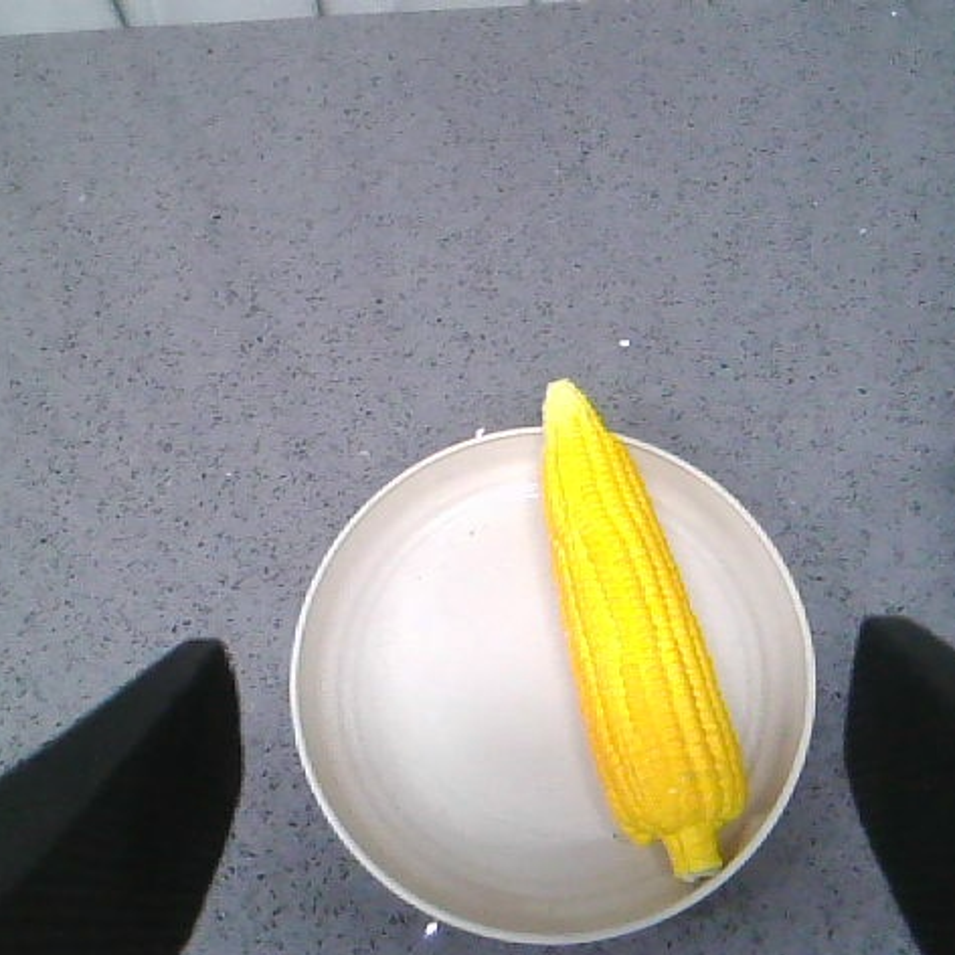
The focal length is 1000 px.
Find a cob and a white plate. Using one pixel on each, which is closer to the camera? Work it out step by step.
Cob: at (666, 747), depth ≈ 33.7 cm
White plate: at (440, 737), depth ≈ 38.3 cm
Comparison: 33.7 < 38.3
Closer to the camera: cob
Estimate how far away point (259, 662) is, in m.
0.410
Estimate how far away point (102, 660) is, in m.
0.414
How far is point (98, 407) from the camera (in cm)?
47.7
